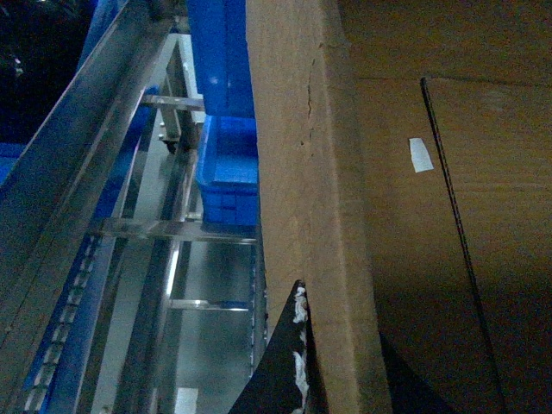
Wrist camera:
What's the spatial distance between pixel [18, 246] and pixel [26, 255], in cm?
1.3 cm
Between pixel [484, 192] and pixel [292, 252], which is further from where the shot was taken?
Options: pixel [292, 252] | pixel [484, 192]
pixel [484, 192]
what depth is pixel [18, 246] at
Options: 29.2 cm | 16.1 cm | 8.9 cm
29.2 cm
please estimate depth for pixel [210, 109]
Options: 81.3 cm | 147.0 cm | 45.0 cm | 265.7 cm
45.0 cm
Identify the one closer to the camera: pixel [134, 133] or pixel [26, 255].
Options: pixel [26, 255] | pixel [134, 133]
pixel [26, 255]
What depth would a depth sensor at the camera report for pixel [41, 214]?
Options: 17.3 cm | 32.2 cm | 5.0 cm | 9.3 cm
32.2 cm
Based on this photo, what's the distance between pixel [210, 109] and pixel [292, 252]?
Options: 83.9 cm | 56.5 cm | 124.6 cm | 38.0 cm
38.0 cm
